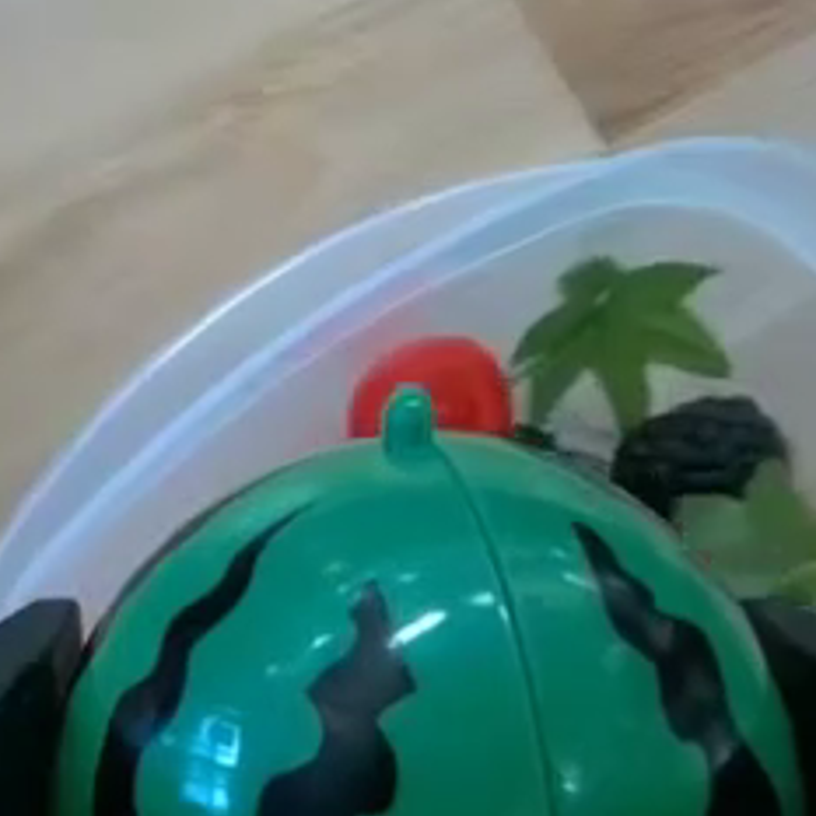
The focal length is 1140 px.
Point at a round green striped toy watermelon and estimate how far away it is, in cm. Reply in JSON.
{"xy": [432, 786], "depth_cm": 7.3}
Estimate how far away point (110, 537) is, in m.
0.175
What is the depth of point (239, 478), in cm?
18.2
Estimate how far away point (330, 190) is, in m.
0.195
